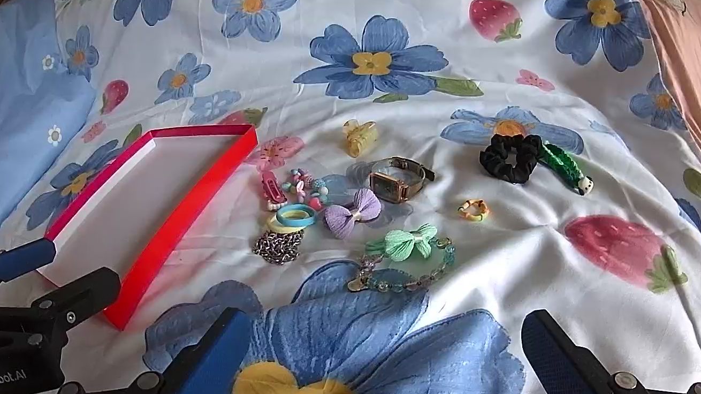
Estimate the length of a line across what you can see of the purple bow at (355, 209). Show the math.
True size: about 4.8 cm
Opposite edges: (328, 228), (376, 196)
Size in pixels = sqrt((376 - 328)^2 + (228 - 196)^2) = 58 px
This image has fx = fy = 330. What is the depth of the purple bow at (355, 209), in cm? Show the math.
Distance = focal length * true size / size in pixels = 330 * 4.8 / 58 = 27.3 cm
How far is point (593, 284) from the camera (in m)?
0.19
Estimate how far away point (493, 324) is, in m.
0.19
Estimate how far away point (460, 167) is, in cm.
33.3
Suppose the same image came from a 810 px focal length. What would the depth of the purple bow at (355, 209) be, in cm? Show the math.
Distance = focal length * true size / size in pixels = 810 * 4.8 / 58 = 67.0 cm
